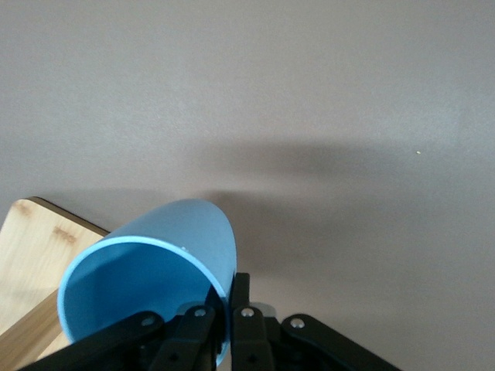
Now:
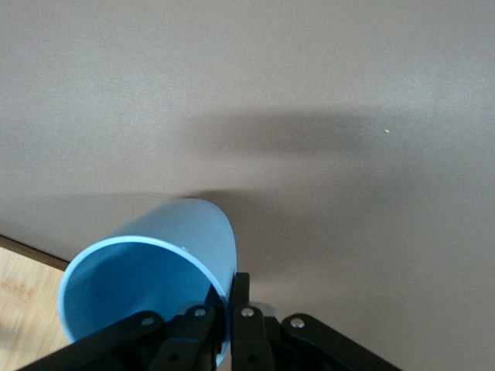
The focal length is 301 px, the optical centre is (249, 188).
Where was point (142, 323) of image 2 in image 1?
on the gripper
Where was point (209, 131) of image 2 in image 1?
[273, 147]
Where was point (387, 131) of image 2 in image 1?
[418, 152]
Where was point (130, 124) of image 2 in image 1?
[210, 138]
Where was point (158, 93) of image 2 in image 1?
[234, 115]
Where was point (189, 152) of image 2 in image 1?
[256, 163]
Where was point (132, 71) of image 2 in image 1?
[216, 96]
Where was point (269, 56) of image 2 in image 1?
[325, 88]
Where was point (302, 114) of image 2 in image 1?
[349, 136]
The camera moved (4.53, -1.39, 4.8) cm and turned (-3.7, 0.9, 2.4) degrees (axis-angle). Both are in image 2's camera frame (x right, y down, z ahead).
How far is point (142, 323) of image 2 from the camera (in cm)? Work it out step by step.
Same point in image 1: it moves with the camera, so can't triangulate
Estimated depth ≈ 10.9 cm
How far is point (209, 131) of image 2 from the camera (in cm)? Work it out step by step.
Same point in image 1: (273, 147)
Lens distortion: small
With the camera's turn undone = (273, 147) rotated by (3.7, -0.9, -2.4) degrees = (266, 126)
Parallax in x = 266 − 209 = 57 px
Pixels from centre = 266 − 249 = 17 px
Depth = (focal length × move right − pixels from centre × move ahead) / parallax = (301 × 4.53 − 17 × 4.8) / 57 = (1363.53 − 81.6) / 57 = 1281.93 / 57 = 22.5 cm
